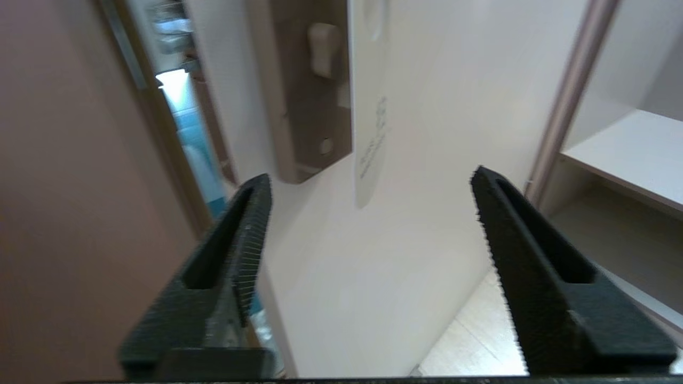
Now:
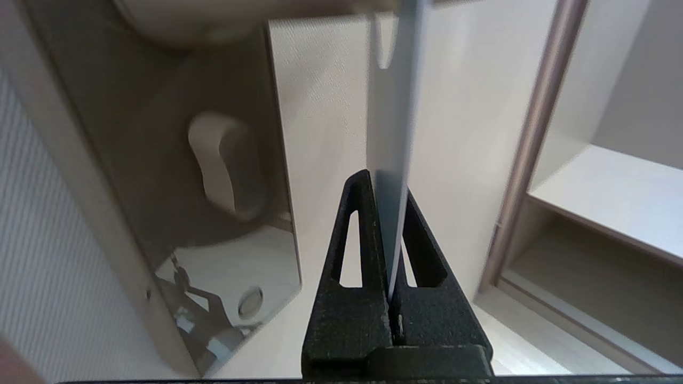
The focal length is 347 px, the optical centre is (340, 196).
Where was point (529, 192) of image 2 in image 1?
[562, 151]
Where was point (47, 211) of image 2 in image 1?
[236, 69]
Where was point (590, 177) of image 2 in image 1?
[629, 142]
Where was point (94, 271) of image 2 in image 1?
[249, 111]
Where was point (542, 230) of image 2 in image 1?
[577, 195]
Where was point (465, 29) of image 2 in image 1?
out of view
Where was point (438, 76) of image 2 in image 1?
[469, 22]
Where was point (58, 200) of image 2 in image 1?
[241, 64]
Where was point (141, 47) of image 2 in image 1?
out of view
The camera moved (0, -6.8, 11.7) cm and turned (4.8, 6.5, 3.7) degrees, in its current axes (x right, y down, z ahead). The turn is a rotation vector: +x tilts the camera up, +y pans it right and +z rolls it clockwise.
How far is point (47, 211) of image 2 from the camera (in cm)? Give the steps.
Match in image 1: (236, 69)
Lens distortion: small
With the camera's turn undone = (236, 69) rotated by (-4.8, -6.5, -3.7) degrees = (187, 105)
Shift in x = 187 - 47 = 140 px
Pixels from centre = 187 - 340 = -153 px
Depth = (focal length * move right - pixels from centre * move ahead) / shift = (347 * 0 - (-153) * 11.7) / 140 = (0 - (-1790.1)) / 140 = 1790.1 / 140 = 12.8 cm
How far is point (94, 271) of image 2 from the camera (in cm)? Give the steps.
Match in image 1: (249, 111)
Lens distortion: small
With the camera's turn undone = (249, 111) rotated by (-4.8, -6.5, -3.7) degrees = (203, 146)
Shift in y = 146 - 271 = -125 px
Pixels from centre = 146 - 196 = -50 px
Depth = (focal length * move down - pixels from centre * move ahead) / shift = (347 * (-6.8) - (-50) * 11.7) / (-125) = (-2359.6 - (-585)) / (-125) = -1774.6 / (-125) = 14.2 cm
